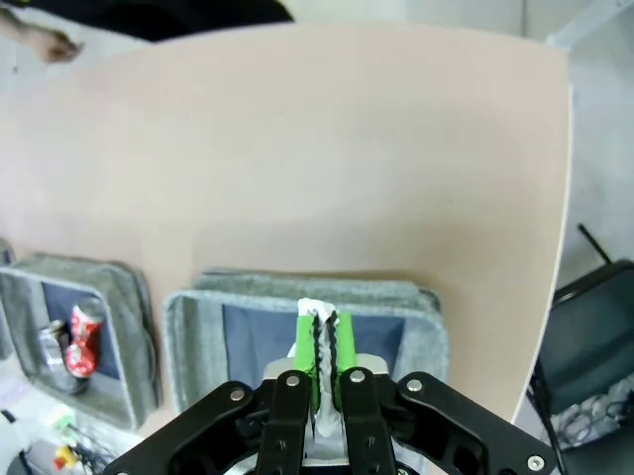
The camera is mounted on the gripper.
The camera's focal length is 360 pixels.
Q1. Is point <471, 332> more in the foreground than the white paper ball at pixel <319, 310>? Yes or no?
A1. no

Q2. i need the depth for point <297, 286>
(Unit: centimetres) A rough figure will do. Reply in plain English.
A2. I'd say 35 cm.

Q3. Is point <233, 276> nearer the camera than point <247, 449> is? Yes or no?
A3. no

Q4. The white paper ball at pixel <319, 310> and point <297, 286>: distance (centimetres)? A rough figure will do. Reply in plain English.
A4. I get 21 cm.

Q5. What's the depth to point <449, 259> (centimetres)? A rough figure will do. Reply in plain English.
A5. It's roughly 35 cm from the lens.

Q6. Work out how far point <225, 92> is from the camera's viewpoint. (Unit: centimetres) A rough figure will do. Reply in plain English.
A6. Maybe 36 cm.

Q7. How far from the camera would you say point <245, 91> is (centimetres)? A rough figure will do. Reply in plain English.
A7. Approximately 36 cm.

